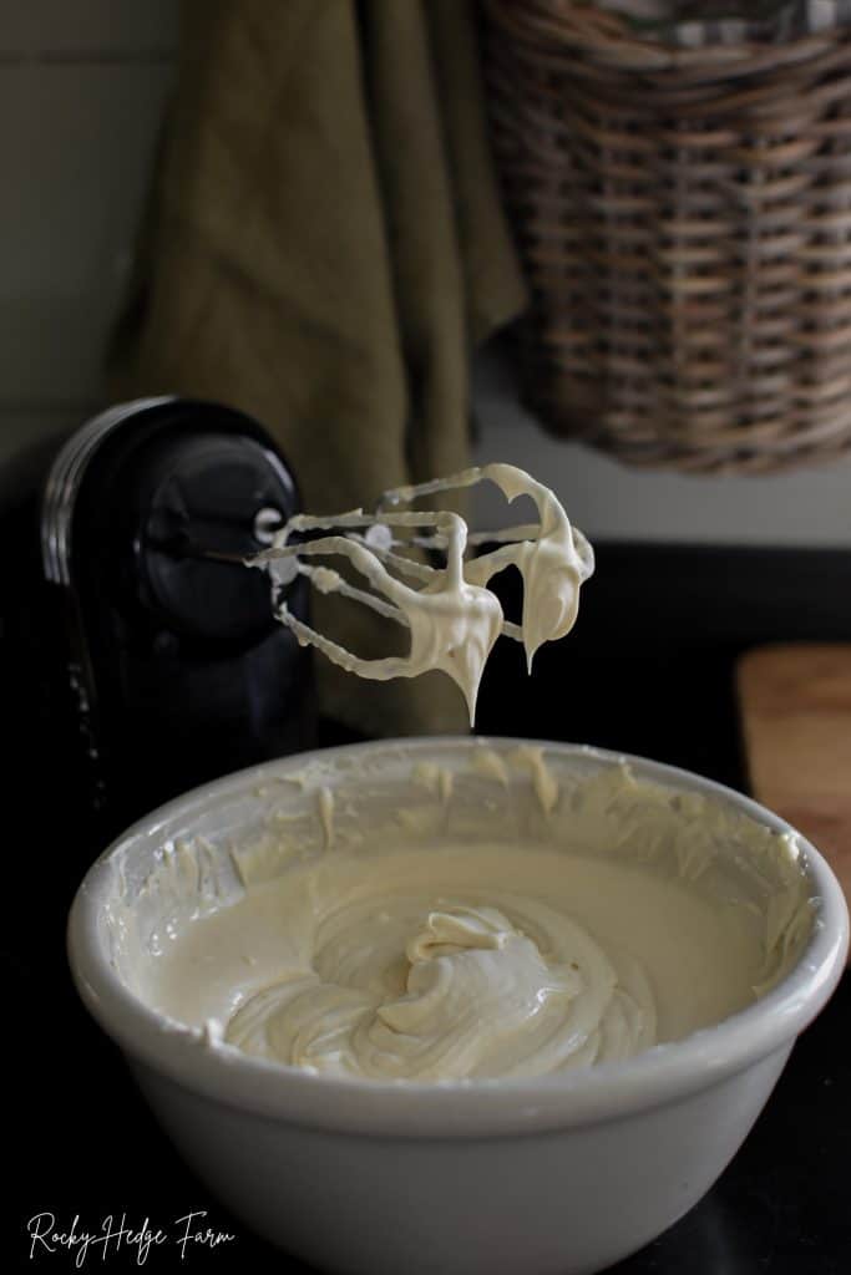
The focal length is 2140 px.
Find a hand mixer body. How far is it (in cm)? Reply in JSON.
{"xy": [170, 602], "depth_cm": 74.2}
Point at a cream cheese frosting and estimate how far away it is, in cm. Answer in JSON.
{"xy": [466, 862], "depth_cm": 73.9}
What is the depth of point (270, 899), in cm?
71.9
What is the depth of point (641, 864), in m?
0.72
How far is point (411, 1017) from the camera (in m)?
0.64
